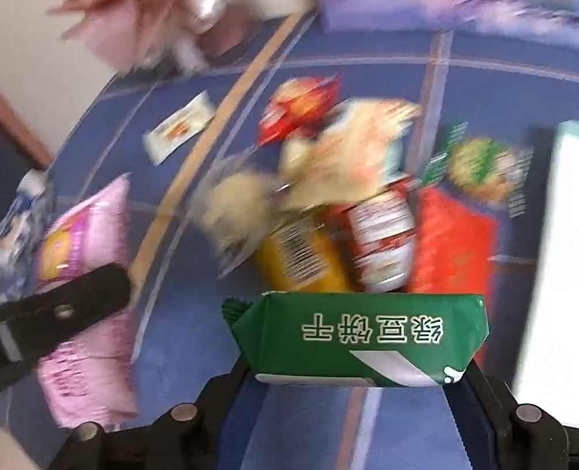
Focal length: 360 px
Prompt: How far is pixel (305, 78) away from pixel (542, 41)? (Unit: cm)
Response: 28.9cm.

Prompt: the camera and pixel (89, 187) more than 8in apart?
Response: Yes.

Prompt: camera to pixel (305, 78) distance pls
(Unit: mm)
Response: 378mm.

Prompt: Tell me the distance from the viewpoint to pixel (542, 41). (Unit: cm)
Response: 28.7cm.

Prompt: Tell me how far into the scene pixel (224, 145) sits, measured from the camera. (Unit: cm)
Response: 36.3cm.

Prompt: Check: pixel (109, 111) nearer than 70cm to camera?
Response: Yes.

